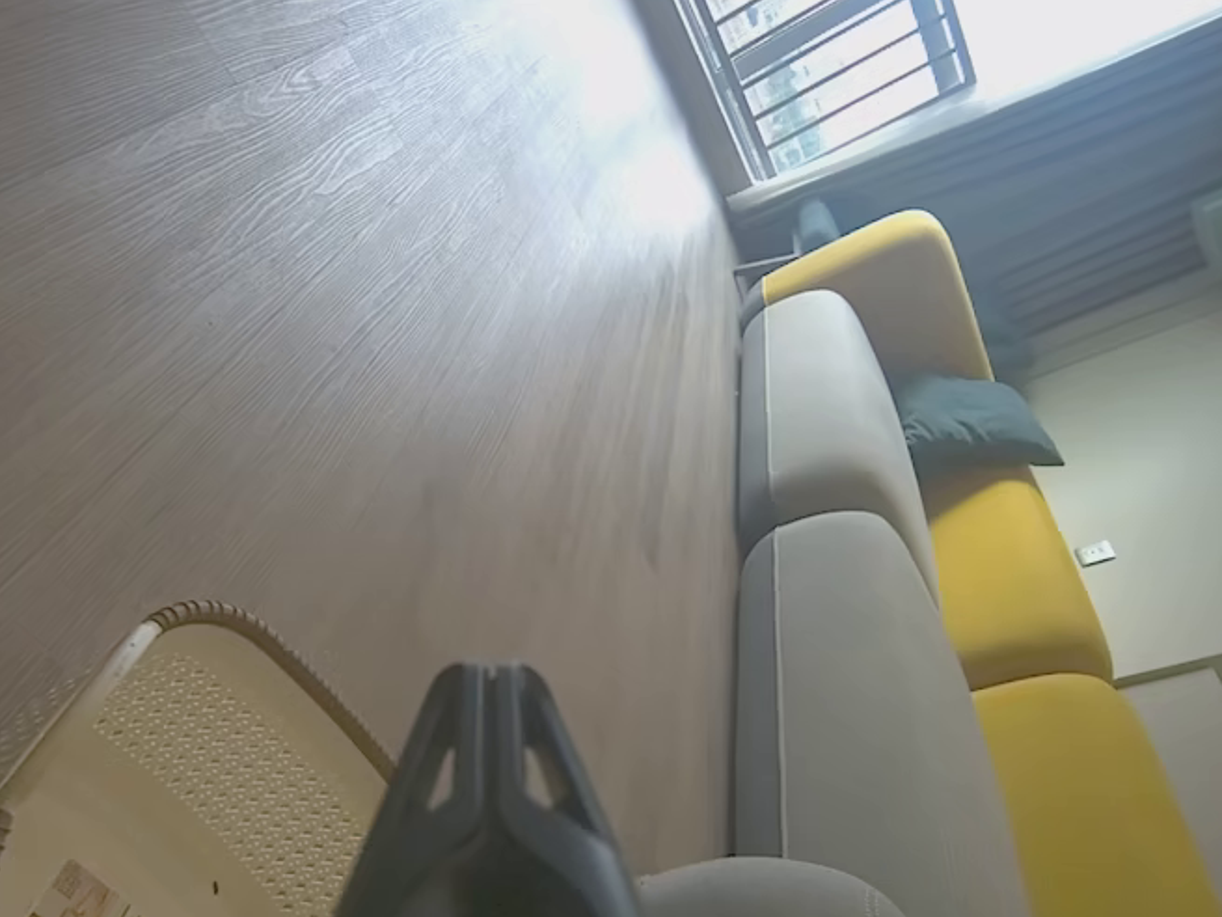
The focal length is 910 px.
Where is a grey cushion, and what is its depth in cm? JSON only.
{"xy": [824, 463], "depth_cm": 199.2}
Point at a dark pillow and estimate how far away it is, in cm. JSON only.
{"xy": [973, 425], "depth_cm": 257.6}
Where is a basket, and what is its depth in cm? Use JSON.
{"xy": [103, 897], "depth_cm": 53.1}
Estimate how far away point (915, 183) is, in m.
3.316
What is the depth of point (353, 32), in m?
1.206
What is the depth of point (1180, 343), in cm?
307.1
